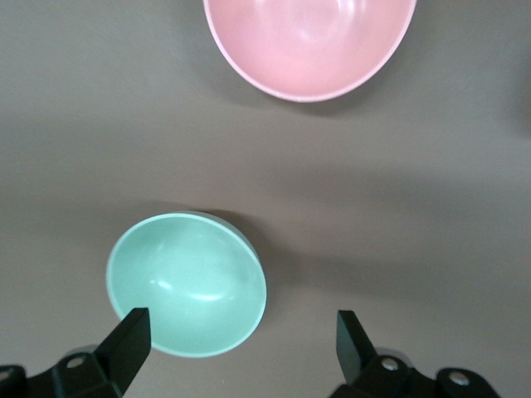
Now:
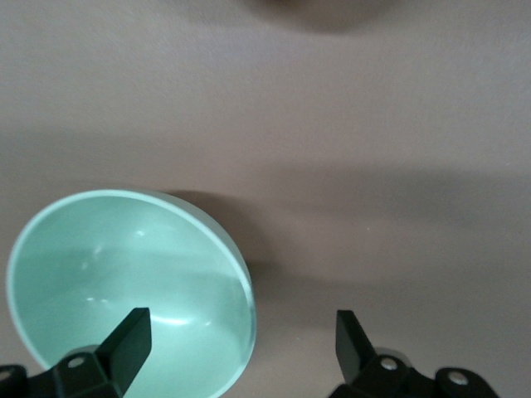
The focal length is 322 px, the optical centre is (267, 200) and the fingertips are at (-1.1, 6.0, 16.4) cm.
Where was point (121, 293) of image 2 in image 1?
[171, 277]
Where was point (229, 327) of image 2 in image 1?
[245, 300]
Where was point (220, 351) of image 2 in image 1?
[238, 316]
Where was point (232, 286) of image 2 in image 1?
[249, 273]
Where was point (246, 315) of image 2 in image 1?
[259, 292]
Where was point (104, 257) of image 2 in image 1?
[163, 255]
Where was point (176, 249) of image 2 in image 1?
[211, 248]
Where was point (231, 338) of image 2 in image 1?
[246, 308]
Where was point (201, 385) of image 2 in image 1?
[223, 340]
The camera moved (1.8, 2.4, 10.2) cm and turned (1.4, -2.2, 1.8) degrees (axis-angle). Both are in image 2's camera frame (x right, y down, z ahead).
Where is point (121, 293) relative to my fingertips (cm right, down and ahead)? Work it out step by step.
In image 1: (171, 277)
Lens distortion: small
Without the rotation = (171, 277) rotated by (-1.4, 2.2, -1.8) degrees = (186, 287)
Disparity in x = 186 - 121 = 65 px
Pixels from centre = 186 - 267 = -81 px
Depth = (focal length * move right - pixels from centre * move ahead) / disparity = (322 * 1.8 - (-81) * 10.2) / 65 = (579.6 - (-826.2)) / 65 = 1405.8 / 65 = 21.6 cm
Right of the camera = (x - centre x) * depth / focal length = (121 - 267) * 21.6 / 322 = -9.8 cm
Down from the camera = (y - centre y) * depth / focal length = (293 - 200) * 21.6 / 322 = 6.2 cm
From the fingertips = (right, down, depth) - fingertips = (-9.8, 6.2, 21.6) - (-1.1, 6.0, 16.4) = (-8.7, 0.2, 5.2) cm
If I closed now, would that point be between the fingertips? no
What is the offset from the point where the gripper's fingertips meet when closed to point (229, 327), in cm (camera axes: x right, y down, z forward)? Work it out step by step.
In image 1: (245, 300)
Lens distortion: small
Without the rotation = (245, 300) rotated by (-1.4, 2.2, -1.8) degrees = (261, 309)
Disparity in x = 261 - 229 = 32 px
Pixels from centre = 261 - 267 = -6 px
Depth = (focal length * move right - pixels from centre * move ahead) / disparity = (322 * 1.8 - (-6) * 10.2) / 32 = (579.6 - (-61.2)) / 32 = 640.8 / 32 = 20.0 cm
Right of the camera = (x - centre x) * depth / focal length = (229 - 267) * 20.0 / 322 = -2.4 cm
Down from the camera = (y - centre y) * depth / focal length = (327 - 200) * 20.0 / 322 = 7.9 cm
From the fingertips = (right, down, depth) - fingertips = (-2.4, 7.9, 20.0) - (-1.1, 6.0, 16.4) = (-1.3, 1.9, 3.6) cm
If I closed now, would that point be between the fingertips? no
